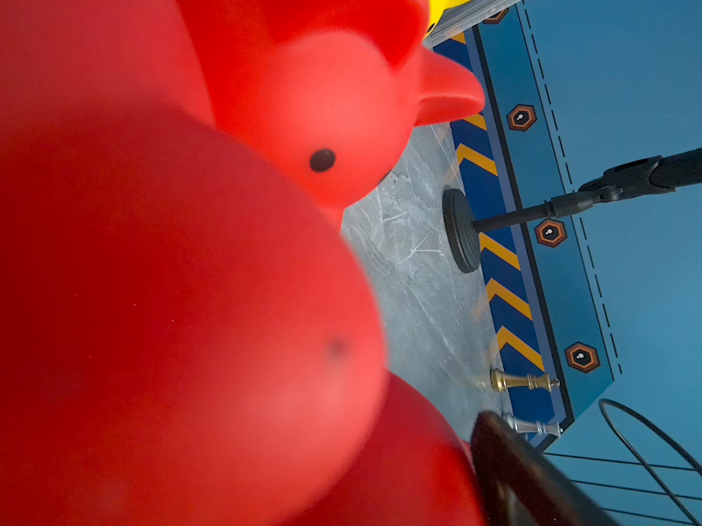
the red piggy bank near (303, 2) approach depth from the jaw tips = 2.0 centimeters
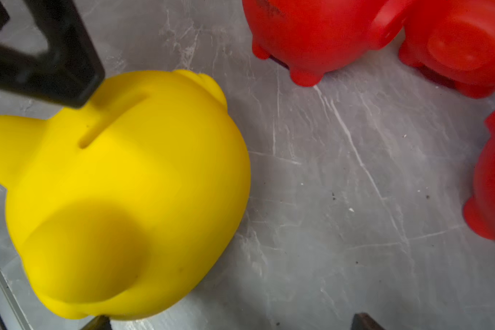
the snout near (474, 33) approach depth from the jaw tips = 9.6 centimeters
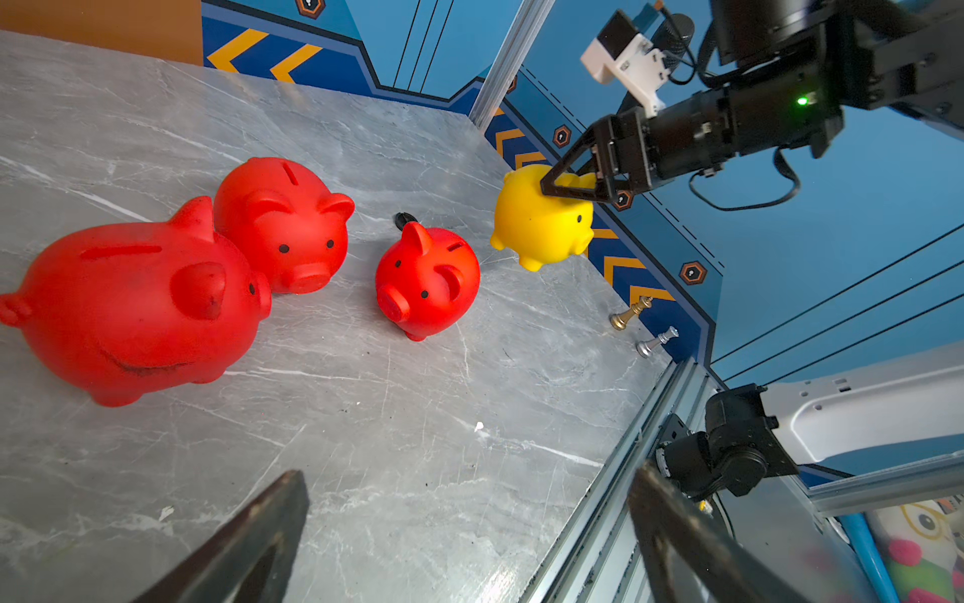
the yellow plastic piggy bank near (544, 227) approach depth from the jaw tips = 29.3 centimeters
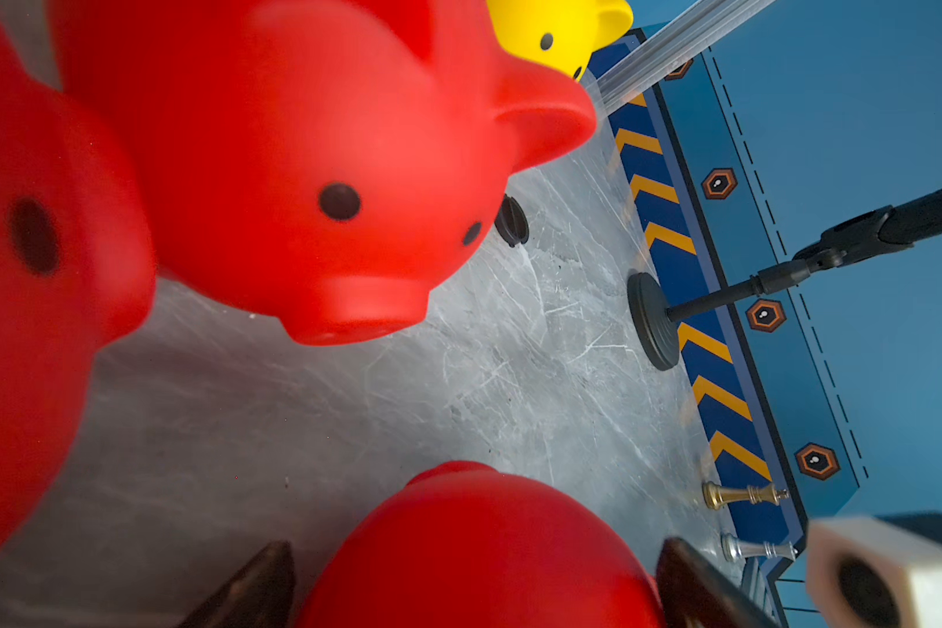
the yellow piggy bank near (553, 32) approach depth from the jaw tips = 19.5 centimeters
